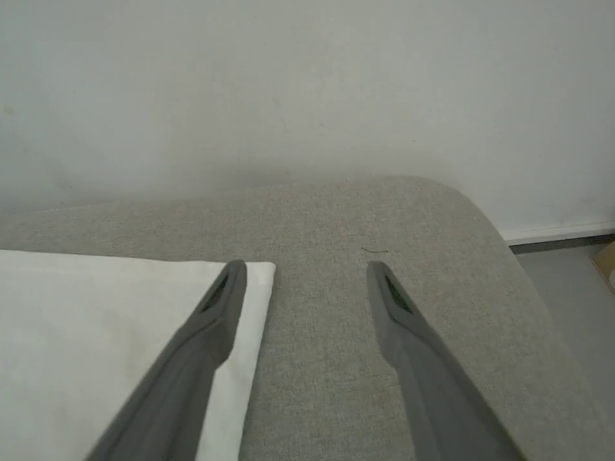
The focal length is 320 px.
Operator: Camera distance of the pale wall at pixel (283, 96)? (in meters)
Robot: around 0.322 m
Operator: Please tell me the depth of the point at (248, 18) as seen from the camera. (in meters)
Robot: around 0.258 m
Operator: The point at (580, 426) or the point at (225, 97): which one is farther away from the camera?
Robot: the point at (225, 97)
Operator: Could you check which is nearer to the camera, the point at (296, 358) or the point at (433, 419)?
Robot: the point at (433, 419)
